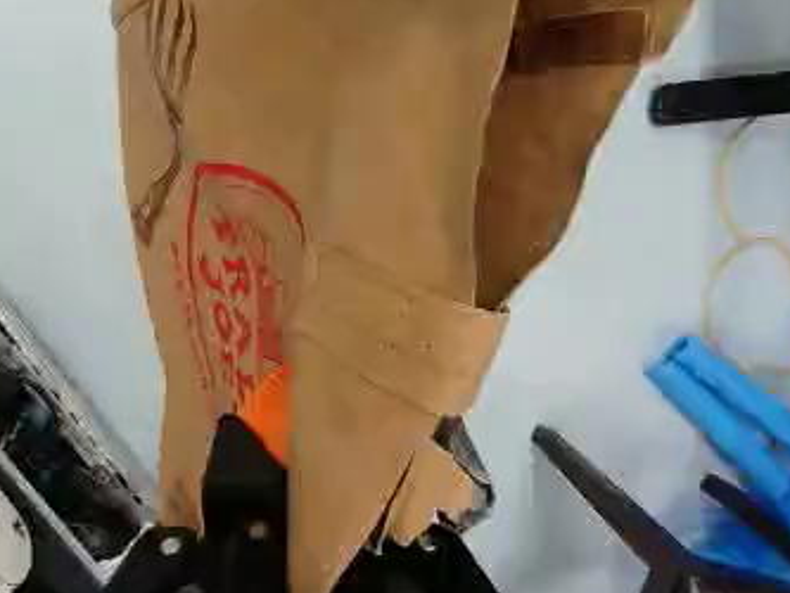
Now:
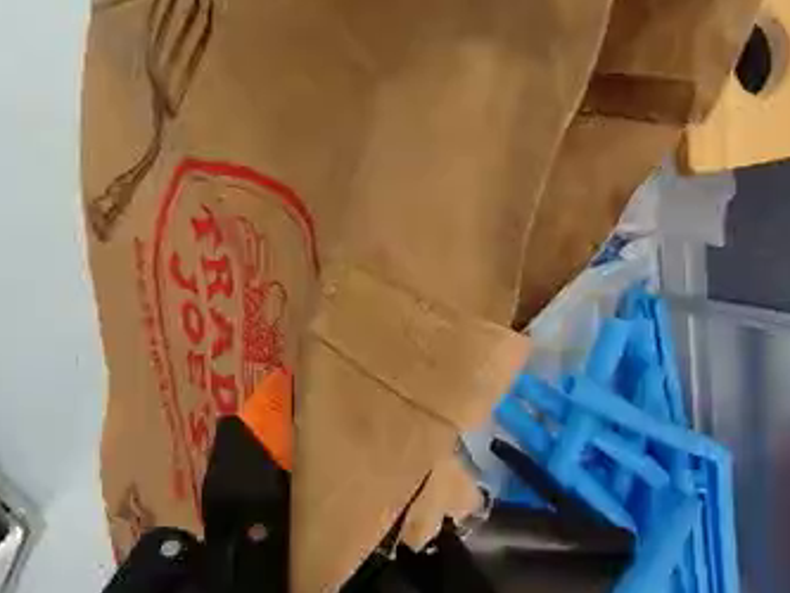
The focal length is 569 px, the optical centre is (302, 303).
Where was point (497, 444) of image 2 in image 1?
[714, 485]
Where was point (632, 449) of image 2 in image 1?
out of view
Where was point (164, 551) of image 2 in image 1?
on the gripper
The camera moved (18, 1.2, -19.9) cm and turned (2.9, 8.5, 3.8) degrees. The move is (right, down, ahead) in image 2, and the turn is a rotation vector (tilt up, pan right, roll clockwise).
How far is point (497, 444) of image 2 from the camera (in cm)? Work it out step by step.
Same point in image 1: (714, 485)
Lens distortion: small
Without the rotation = (714, 485) rotated by (-2.9, -8.5, -3.8) degrees = (613, 476)
Shift in x = 613 - 497 = 116 px
Pixels from centre = 613 - 302 = 311 px
Depth = (focal length * move right - pixels from centre * move ahead) / shift = (569 * 18 - 311 * (-19.9)) / 116 = (10242 - (-6188.9)) / 116 = 16430.9 / 116 = 141.6 cm
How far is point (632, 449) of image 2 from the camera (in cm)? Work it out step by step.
Same point in image 1: out of view, so can't triangulate
Depth ~ 130.7 cm
